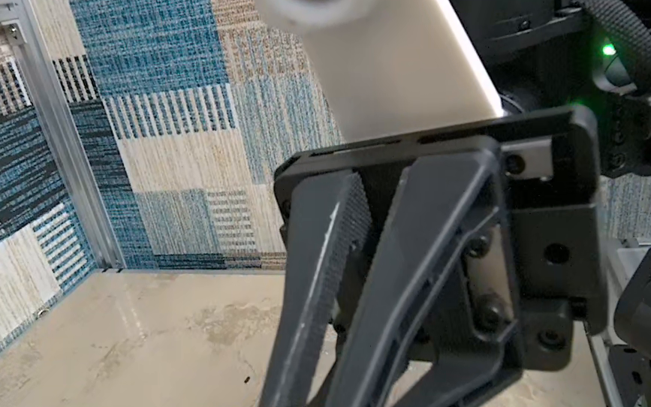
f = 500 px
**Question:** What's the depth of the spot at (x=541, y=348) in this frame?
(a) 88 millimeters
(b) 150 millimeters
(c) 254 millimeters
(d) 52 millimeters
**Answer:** b

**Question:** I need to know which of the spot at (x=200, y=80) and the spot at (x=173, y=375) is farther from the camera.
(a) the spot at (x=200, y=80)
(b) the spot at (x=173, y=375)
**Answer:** a

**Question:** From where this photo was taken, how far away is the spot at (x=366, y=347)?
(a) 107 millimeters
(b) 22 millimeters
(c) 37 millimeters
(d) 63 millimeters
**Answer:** a

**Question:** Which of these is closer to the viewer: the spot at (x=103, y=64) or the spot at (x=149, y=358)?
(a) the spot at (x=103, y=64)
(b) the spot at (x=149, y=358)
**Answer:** b

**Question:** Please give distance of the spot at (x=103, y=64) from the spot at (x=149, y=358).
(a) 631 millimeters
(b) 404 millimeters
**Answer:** b

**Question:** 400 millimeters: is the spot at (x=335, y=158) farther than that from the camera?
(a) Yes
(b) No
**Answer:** b

